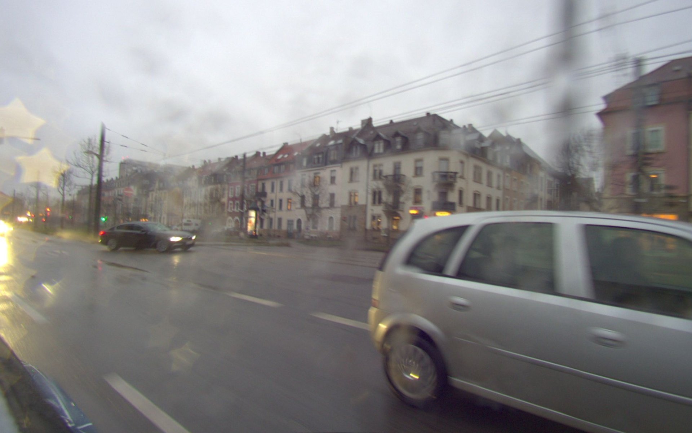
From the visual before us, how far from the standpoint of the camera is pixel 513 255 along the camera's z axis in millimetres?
2562

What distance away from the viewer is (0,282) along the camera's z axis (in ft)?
27.3

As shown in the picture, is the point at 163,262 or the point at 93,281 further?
the point at 163,262

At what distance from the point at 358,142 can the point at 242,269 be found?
4205cm

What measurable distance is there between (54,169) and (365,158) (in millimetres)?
36767

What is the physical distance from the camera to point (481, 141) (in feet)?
159

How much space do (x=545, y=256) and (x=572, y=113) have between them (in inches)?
154

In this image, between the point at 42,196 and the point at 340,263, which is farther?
the point at 42,196

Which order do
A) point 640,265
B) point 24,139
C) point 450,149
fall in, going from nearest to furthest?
point 640,265, point 24,139, point 450,149

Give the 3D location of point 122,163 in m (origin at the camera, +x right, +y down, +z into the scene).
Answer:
(-13.81, -3.16, 22.77)

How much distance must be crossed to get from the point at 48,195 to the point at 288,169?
113 feet

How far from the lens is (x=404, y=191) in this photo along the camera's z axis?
152 ft

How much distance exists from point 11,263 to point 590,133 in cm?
3137

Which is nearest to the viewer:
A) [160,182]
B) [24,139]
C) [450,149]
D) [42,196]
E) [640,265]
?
[640,265]

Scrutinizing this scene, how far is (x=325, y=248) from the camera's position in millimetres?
38071

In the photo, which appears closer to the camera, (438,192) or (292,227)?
(438,192)

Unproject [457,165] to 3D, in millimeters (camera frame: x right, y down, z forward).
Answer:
(14355, -5888, 44086)

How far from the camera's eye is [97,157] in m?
26.5

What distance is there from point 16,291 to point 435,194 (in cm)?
4058

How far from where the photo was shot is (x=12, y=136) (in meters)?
19.1

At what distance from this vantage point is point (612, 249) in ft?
7.22

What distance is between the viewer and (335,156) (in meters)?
56.0

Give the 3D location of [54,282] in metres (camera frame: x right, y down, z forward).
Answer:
(-6.94, 1.58, 8.72)
